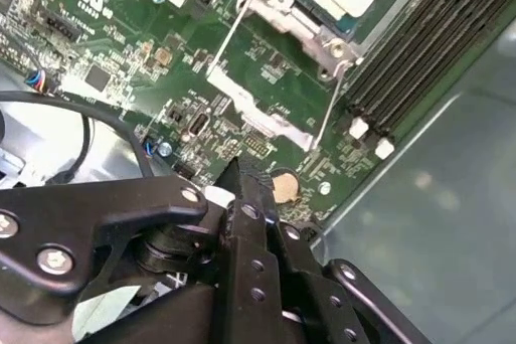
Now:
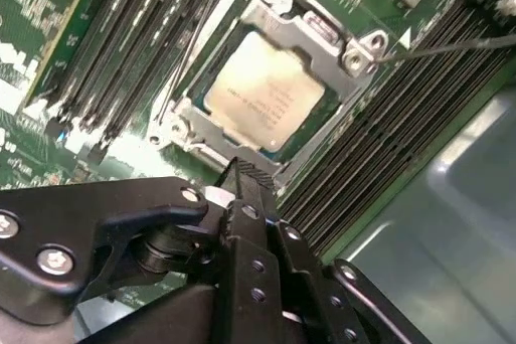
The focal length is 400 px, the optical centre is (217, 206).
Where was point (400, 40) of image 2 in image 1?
out of view
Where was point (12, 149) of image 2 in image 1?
[109, 15]
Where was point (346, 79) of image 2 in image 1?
out of view
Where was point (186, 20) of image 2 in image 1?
out of view
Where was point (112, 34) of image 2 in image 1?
out of view
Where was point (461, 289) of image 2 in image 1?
out of view
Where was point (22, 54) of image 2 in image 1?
out of view
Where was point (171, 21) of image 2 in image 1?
out of view
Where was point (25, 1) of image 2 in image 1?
out of view
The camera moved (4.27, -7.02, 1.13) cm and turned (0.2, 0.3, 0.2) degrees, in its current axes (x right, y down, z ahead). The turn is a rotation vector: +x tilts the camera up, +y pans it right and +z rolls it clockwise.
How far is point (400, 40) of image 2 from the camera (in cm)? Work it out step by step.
Same point in image 1: out of view, so can't triangulate
Estimated depth ≈ 17.7 cm
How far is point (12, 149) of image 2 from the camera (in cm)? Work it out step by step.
Same point in image 1: (109, 15)
Lens distortion: small
Without the rotation = (109, 15) rotated by (-0.2, -0.3, -0.2) degrees = (106, 17)
Disparity in y = 17 - 149 = -132 px
Pixels from centre = 17 - 206 = -189 px
Depth = (focal length * move down - pixels from centre * move ahead) / disparity = (400 * (-7.02) - (-189) * 1.13) / (-132) = (-2808 - (-213.57)) / (-132) = -2594.43 / (-132) = 19.7 cm
